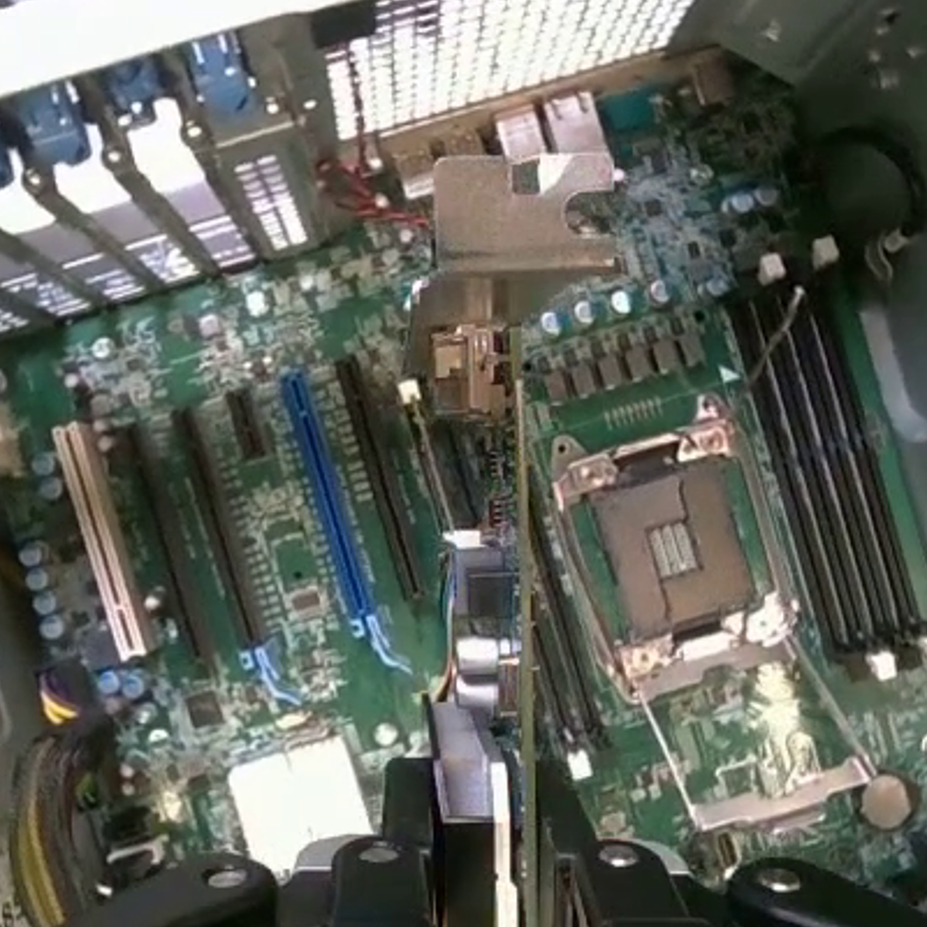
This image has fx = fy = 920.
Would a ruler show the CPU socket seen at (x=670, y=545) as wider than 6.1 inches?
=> Nope
